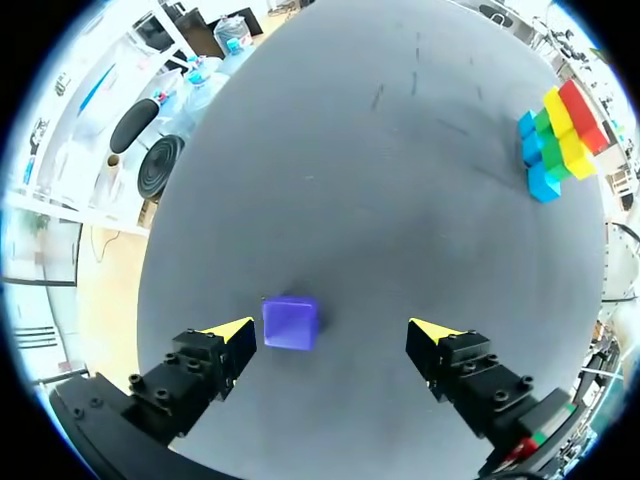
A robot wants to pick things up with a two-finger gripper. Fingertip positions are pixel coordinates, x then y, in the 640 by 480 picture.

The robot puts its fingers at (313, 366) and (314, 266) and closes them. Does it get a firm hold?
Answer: Yes

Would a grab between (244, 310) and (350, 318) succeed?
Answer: Yes

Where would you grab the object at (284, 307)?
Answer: [[259, 315], [333, 320]]

